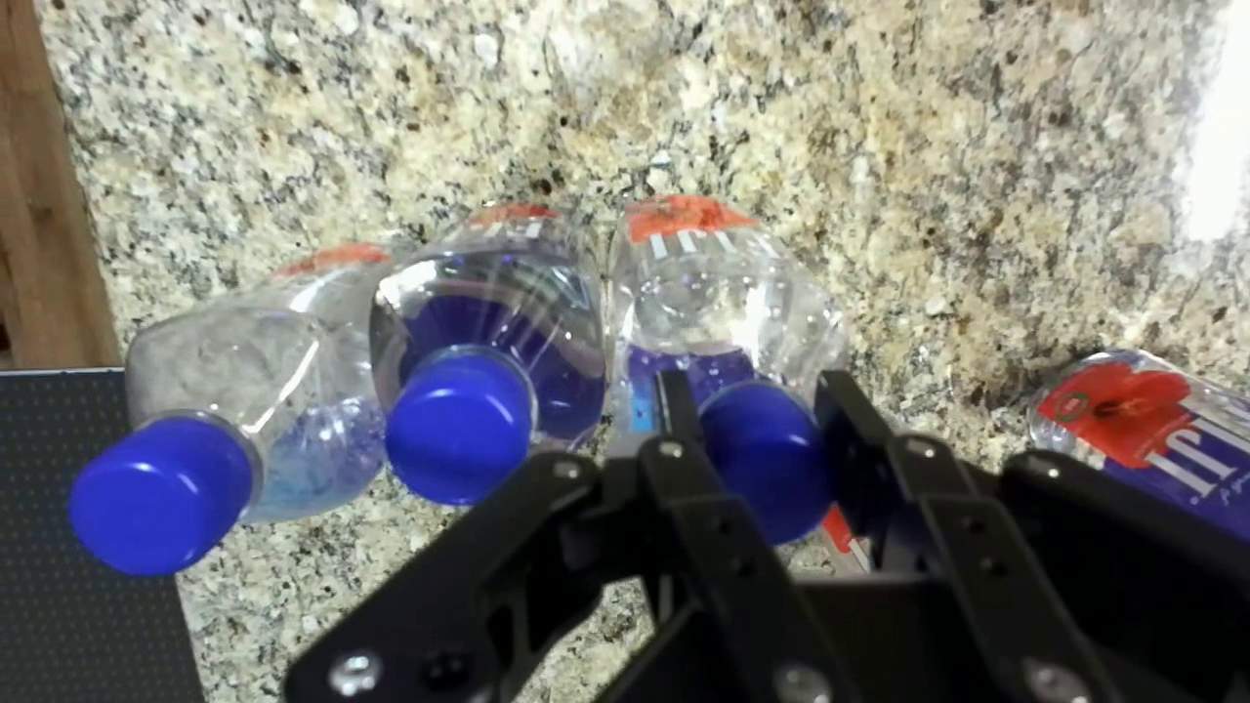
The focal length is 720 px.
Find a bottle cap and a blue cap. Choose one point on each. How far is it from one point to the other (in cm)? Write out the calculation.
Bottle cap: pixel (462, 423), depth ≈ 14.7 cm
Blue cap: pixel (162, 491), depth ≈ 14.4 cm
Offset in the image plane ≈ 6.1 cm
Depth offset = 14.7 - 14.4 = 0.3 cm
Straight-line distance = √(offset in the image plane² + depth offset²) = √(6.1² + 0.3²) = 6.1 cm
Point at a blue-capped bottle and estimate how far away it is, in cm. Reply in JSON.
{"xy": [488, 323], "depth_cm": 17.0}
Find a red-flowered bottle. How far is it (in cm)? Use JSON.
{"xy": [1130, 413], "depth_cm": 29.6}
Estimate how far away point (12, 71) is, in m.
1.063
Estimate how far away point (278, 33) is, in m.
0.286
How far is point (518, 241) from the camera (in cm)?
20.4
